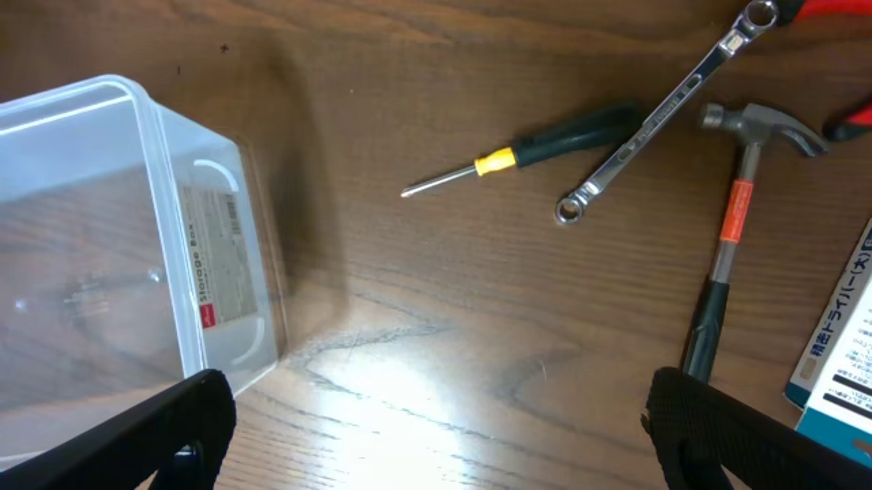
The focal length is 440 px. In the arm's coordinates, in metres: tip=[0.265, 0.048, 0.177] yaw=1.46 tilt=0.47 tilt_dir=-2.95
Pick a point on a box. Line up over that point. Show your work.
Box: at (854, 276)
Going straight down, the gripper lands at: (477, 305)
Gap right in the picture ≈ 0.205 m
Gap up in the picture ≈ 0.021 m
Picture right, in the arm's axes = (cos(yaw), sin(yaw)) = (cos(1.46), sin(1.46)) = (0.111, 0.994)
Picture up, in the arm's axes = (-sin(yaw), cos(yaw)) = (-0.994, 0.111)
Move = gap right × picture right + gap up × picture up = 0.205 × (0.111, 0.994) + 0.021 × (-0.994, 0.111) = (0.002, 0.206) m
New position = tip + move = (0.265, 0.048) + (0.002, 0.206) = (0.267, 0.254) m
Distance to move = √(0.002² + 0.206²) = 0.206 m
Lined up before moving (within 0.02 m)? 0.206 ≥ 0.02, so no
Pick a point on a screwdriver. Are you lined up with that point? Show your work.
Screwdriver: at (604, 127)
Going straight down, the gripper lands at: (477, 305)
Gap right in the picture ≈ 0.074 m
Gap up in the picture ≈ 0.107 m
Picture right, in the arm's axes = (cos(yaw), sin(yaw)) = (cos(1.46), sin(1.46)) = (0.111, 0.994)
Picture up, in the arm's axes = (-sin(yaw), cos(yaw)) = (-0.994, 0.111)
Move = gap right × picture right + gap up × picture up = 0.074 × (0.111, 0.994) + 0.107 × (-0.994, 0.111) = (-0.098, 0.085) m
New position = tip + move = (0.265, 0.048) + (-0.098, 0.085) = (0.167, 0.133) m
Distance to move = √((-0.098)² + 0.085²) = 0.130 m
Lined up (within 0.02 m)? 0.130 ≥ 0.02, so no
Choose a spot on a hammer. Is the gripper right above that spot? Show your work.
Hammer: at (755, 123)
Going straight down, the gripper lands at: (477, 305)
Gap right in the picture ≈ 0.156 m
Gap up in the picture ≈ 0.107 m
Picture right, in the arm's axes = (cos(yaw), sin(yaw)) = (cos(1.46), sin(1.46)) = (0.111, 0.994)
Picture up, in the arm's axes = (-sin(yaw), cos(yaw)) = (-0.994, 0.111)
Move = gap right × picture right + gap up × picture up = 0.156 × (0.111, 0.994) + 0.107 × (-0.994, 0.111) = (-0.089, 0.167) m
New position = tip + move = (0.265, 0.048) + (-0.089, 0.167) = (0.176, 0.215) m
Distance to move = √((-0.089)² + 0.167²) = 0.189 m
Lined up (within 0.02 m)? 0.189 ≥ 0.02, so no
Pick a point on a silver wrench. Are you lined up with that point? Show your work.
Silver wrench: at (570, 206)
Going straight down, the gripper lands at: (477, 305)
Gap right in the picture ≈ 0.056 m
Gap up in the picture ≈ 0.063 m
Picture right, in the arm's axes = (cos(yaw), sin(yaw)) = (cos(1.46), sin(1.46)) = (0.111, 0.994)
Picture up, in the arm's axes = (-sin(yaw), cos(yaw)) = (-0.994, 0.111)
Move = gap right × picture right + gap up × picture up = 0.056 × (0.111, 0.994) + 0.063 × (-0.994, 0.111) = (-0.056, 0.063) m
New position = tip + move = (0.265, 0.048) + (-0.056, 0.063) = (0.209, 0.111) m
Distance to move = √((-0.056)² + 0.063²) = 0.084 m
Lined up (within 0.02 m)? 0.084 ≥ 0.02, so no
